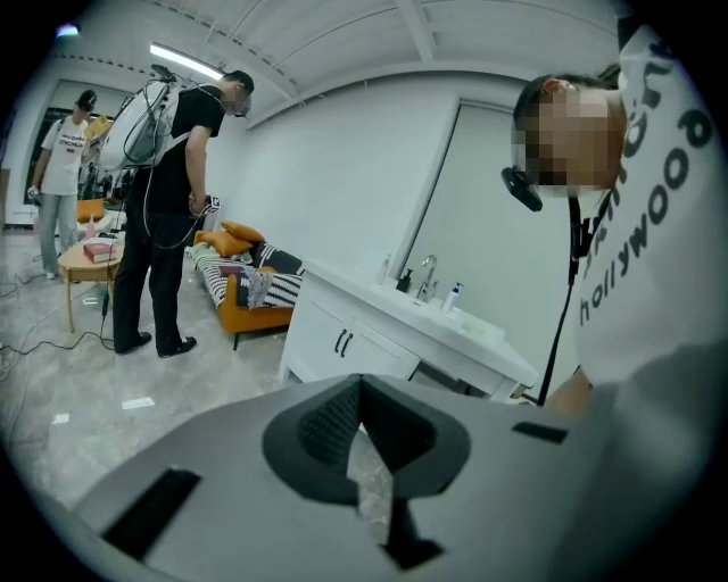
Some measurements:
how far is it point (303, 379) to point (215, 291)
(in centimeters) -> 87.7cm
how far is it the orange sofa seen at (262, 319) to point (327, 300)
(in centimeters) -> 68.1cm
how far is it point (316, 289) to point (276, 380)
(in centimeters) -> 69.2cm
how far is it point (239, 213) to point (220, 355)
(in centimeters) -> 240.7cm
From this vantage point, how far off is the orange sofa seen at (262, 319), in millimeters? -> 1123mm
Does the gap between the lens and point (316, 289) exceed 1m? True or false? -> false
